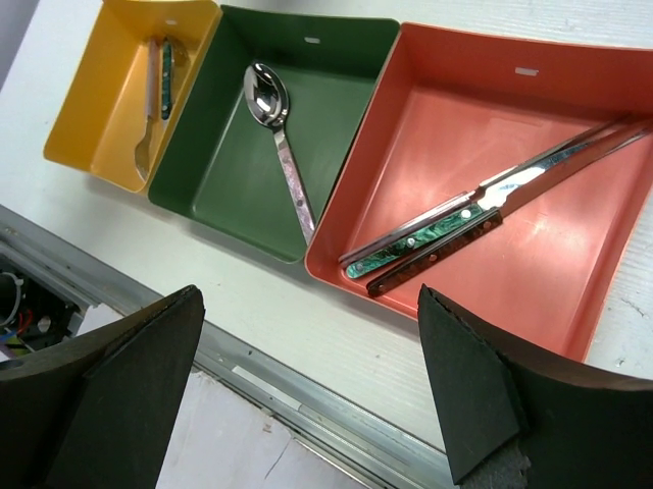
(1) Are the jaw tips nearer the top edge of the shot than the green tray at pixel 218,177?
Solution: no
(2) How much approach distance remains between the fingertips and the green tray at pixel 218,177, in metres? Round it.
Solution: 0.24
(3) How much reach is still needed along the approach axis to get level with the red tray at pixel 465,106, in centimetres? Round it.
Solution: 22
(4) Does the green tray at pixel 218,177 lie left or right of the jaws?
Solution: left
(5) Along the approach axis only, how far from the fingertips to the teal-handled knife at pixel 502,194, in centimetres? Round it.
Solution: 14
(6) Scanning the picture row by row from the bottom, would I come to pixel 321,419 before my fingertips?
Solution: yes
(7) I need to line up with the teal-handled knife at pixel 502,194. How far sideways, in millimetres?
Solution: right: 135
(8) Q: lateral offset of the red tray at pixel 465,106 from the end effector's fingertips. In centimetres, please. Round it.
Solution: right: 12
